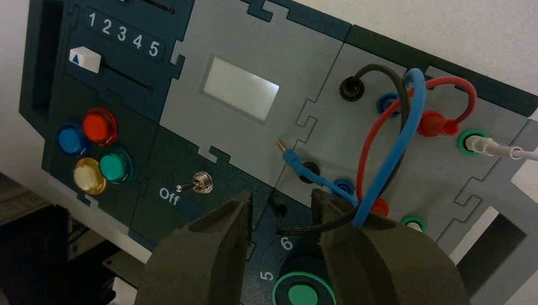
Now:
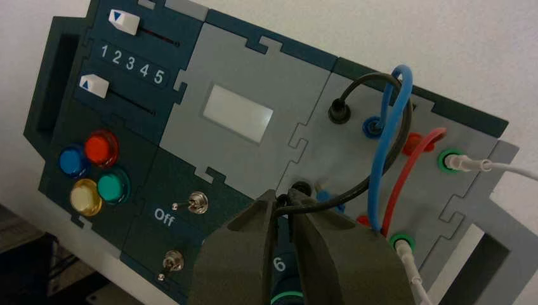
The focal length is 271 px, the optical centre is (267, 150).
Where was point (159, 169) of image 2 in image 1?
[161, 149]
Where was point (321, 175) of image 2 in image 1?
[330, 155]
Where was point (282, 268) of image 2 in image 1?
[289, 247]
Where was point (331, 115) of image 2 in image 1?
[342, 92]
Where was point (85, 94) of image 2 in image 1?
[77, 70]
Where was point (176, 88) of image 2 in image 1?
[173, 62]
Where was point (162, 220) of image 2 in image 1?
[167, 199]
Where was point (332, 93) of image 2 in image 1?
[344, 66]
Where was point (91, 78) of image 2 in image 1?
[81, 51]
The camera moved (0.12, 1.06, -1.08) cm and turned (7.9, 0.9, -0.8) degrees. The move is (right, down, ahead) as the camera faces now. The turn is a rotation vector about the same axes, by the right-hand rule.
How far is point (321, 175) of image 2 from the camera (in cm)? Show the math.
Same point in image 1: (330, 155)
Lens distortion: small
With the camera's turn undone = (330, 155) rotated by (-7.9, -0.9, 0.8) degrees = (326, 193)
Parallax in y = 193 - 175 = 18 px
Pixels from centre = 193 - 150 = 43 px
Depth = (focal length * move down - pixels from centre * move ahead) / parallax = (271 * 1.06 - 43 * (-1.08)) / 18 = (287.26 - (-46.44)) / 18 = 333.7 / 18 = 18.5 cm
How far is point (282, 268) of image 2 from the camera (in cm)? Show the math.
Same point in image 1: (289, 247)
Lens distortion: small
With the camera's turn undone = (289, 247) rotated by (-7.9, -0.9, 0.8) degrees = (284, 292)
Parallax in y = 292 - 268 = 24 px
Pixels from centre = 292 - 150 = 142 px
Depth = (focal length * move down - pixels from centre * move ahead) / parallax = (271 * 1.06 - 142 * (-1.08)) / 24 = (287.26 - (-153.36)) / 24 = 440.62 / 24 = 18.4 cm
